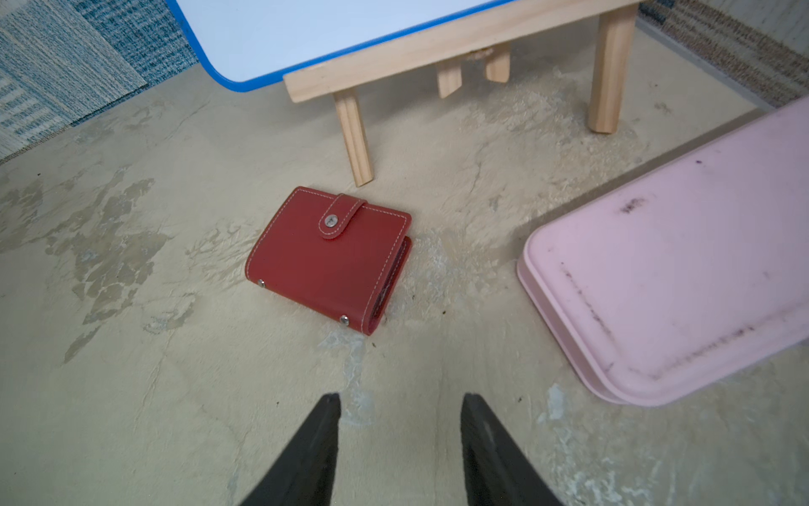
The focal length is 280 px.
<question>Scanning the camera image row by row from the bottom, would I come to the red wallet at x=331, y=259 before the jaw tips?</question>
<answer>No.</answer>
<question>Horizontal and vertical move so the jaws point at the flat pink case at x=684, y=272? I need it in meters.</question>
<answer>0.133m to the right and 0.020m up, roughly.</answer>
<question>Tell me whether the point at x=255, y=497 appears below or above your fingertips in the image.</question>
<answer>In the image, the point at x=255, y=497 is below the fingertips.</answer>
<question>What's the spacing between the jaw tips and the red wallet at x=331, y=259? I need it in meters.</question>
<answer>roughly 0.119m</answer>
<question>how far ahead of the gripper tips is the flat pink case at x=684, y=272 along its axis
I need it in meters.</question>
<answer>Estimated 0.053m.</answer>
